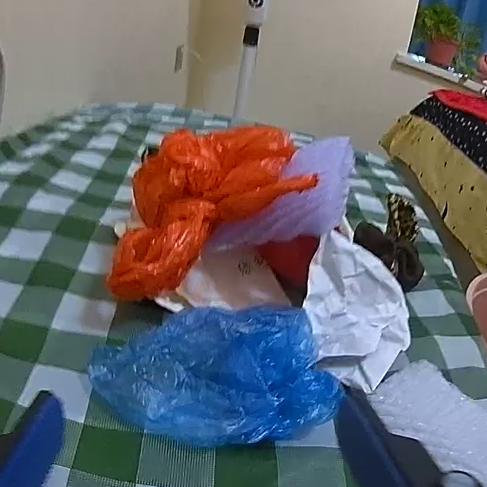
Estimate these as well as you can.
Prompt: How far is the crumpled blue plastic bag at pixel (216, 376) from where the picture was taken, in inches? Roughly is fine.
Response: 8 inches

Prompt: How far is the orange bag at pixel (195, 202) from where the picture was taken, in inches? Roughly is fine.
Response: 10 inches

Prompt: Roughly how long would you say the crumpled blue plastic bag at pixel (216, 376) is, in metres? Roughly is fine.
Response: 0.11 metres

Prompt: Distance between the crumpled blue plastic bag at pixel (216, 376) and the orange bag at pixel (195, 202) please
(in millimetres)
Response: 105 millimetres

